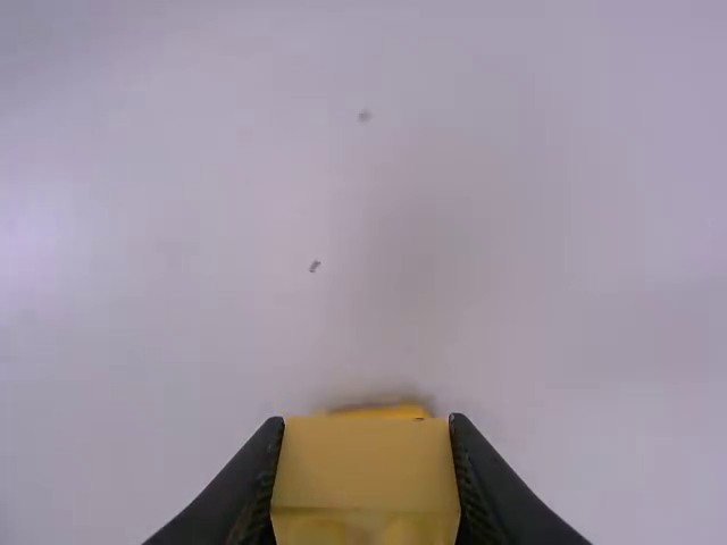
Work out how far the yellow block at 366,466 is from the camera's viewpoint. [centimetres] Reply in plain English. I'd say 8.0 centimetres.
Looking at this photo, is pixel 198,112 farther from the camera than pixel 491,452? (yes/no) Yes
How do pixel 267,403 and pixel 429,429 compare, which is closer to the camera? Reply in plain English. I'd say pixel 429,429.
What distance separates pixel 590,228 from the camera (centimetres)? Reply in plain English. 17.9 centimetres, roughly.
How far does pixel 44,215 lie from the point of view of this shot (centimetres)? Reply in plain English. Roughly 19.6 centimetres.
